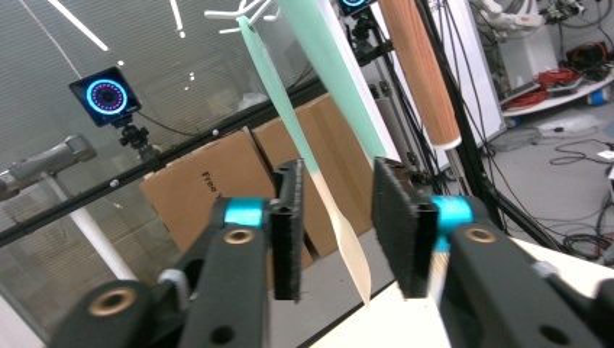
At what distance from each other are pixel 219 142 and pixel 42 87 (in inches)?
54.57

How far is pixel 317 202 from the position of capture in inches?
74.46

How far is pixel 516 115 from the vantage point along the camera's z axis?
92.31 inches

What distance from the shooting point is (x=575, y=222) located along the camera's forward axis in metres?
1.344

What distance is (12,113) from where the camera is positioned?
2.023 m

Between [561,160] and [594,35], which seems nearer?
[561,160]

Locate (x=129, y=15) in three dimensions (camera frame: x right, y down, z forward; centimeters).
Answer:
(-125.9, -112.0, 221.4)

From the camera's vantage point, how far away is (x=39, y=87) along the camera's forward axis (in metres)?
2.066

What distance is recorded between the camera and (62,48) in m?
2.104

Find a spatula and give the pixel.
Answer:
(319, 180)

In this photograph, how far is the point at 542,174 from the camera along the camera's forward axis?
1.736 m

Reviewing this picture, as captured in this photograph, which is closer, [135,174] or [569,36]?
[135,174]

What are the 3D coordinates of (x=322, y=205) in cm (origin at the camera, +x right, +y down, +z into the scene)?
(9.1, 19.2, 190.0)

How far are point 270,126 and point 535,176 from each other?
152.2cm

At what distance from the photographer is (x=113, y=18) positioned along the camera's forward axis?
7.160 feet

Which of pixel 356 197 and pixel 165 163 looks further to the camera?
pixel 356 197

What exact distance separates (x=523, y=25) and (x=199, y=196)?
8.032 ft

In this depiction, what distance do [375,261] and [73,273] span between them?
214.8cm
